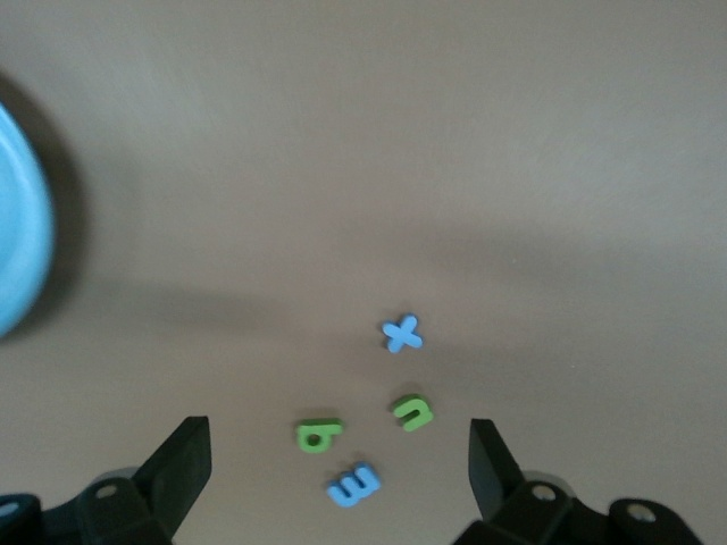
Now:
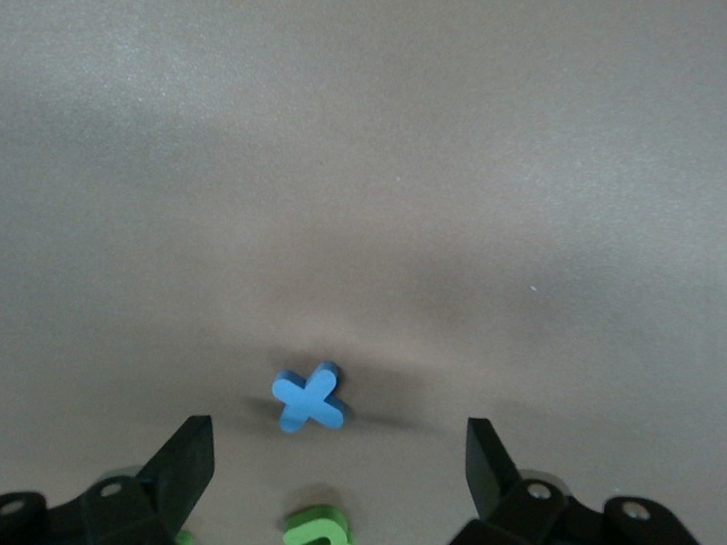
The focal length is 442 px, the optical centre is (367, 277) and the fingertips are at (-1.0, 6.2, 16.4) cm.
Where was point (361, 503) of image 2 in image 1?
[434, 391]
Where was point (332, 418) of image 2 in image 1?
[416, 342]
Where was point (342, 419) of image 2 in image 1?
[421, 342]
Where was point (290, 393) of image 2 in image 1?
[393, 331]
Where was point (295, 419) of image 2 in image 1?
[397, 345]
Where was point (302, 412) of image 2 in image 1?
[400, 341]
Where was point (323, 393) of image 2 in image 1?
[410, 329]
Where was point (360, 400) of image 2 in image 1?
[429, 331]
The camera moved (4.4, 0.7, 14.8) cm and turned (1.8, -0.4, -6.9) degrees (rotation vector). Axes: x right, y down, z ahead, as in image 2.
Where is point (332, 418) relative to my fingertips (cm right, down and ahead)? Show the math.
In image 1: (416, 342)
Lens distortion: small
With the camera's turn undone = (416, 342) rotated by (-1.8, 0.4, 6.9) degrees = (410, 362)
Parallax in x = 410 - 332 = 78 px
Pixels from centre = 410 - 367 = 43 px
Depth = (focal length * move right - pixels from centre * move ahead) / parallax = (442 * 4.4 - 43 * 14.8) / 78 = (1944.8 - 636.4) / 78 = 1308.4 / 78 = 16.8 cm
Right of the camera = (x - centre x) * depth / focal length = (332 - 367) * 16.8 / 442 = -1.3 cm
Down from the camera = (y - centre y) * depth / focal length = (418 - 277) * 16.8 / 442 = 5.4 cm
Offset = (right, down, depth) - fingertips = (-1.3, 5.4, 16.8) - (-1.0, 6.2, 16.4) = (-0.3, -0.8, 0.4) cm
Between the fingers? yes
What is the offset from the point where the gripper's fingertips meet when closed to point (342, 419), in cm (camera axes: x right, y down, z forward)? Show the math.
In image 1: (421, 342)
Lens distortion: small
With the camera's turn undone = (421, 342) rotated by (-1.8, 0.4, 6.9) degrees = (415, 363)
Parallax in x = 415 - 342 = 73 px
Pixels from centre = 415 - 367 = 48 px
Depth = (focal length * move right - pixels from centre * move ahead) / parallax = (442 * 4.4 - 48 * 14.8) / 73 = (1944.8 - 710.4) / 73 = 1234.4 / 73 = 16.9 cm
Right of the camera = (x - centre x) * depth / focal length = (342 - 367) * 16.9 / 442 = -1.0 cm
Down from the camera = (y - centre y) * depth / focal length = (419 - 277) * 16.9 / 442 = 5.4 cm
Offset = (right, down, depth) - fingertips = (-1.0, 5.4, 16.9) - (-1.0, 6.2, 16.4) = (0.0, -0.8, 0.5) cm
Between the fingers? yes
